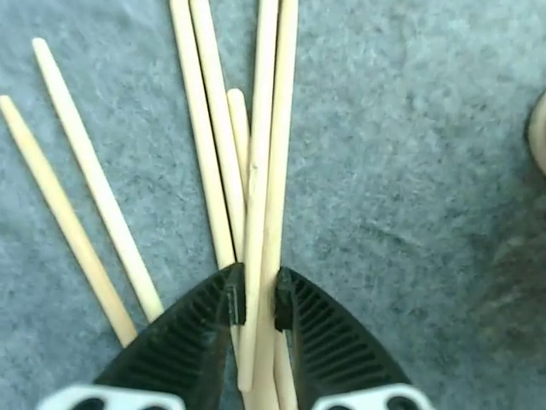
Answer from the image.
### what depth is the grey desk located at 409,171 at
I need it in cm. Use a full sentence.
Along the camera's viewing axis, the grey desk located at 409,171 is 12.4 cm out.

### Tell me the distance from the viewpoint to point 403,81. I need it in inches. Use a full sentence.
From where the picture was taken, point 403,81 is about 4.8 in away.

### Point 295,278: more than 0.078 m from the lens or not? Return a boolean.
true

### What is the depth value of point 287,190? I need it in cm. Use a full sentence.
Point 287,190 sits 12.5 cm from the camera.

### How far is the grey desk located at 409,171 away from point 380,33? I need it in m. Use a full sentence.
In the real scene, the grey desk located at 409,171 and point 380,33 are separated by 0.044 m, point to point.

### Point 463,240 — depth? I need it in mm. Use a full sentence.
In camera coordinates, point 463,240 has a depth of 125 mm.

